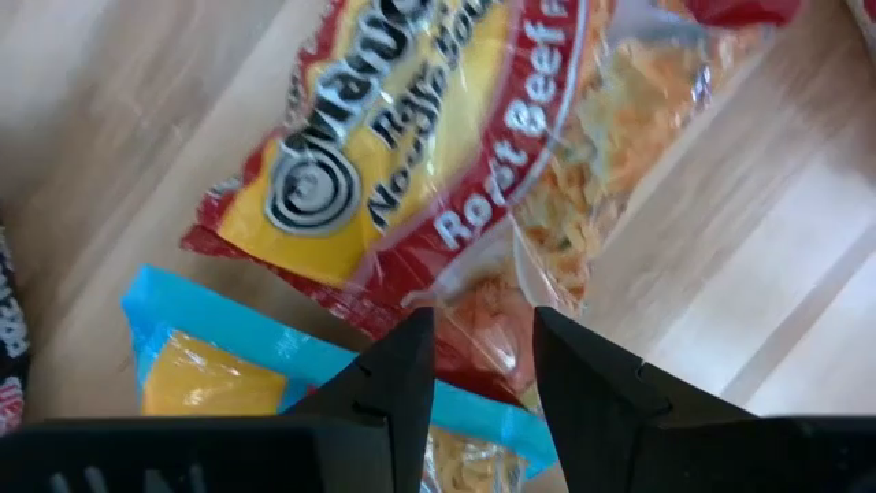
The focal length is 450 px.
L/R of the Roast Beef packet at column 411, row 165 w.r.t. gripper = left
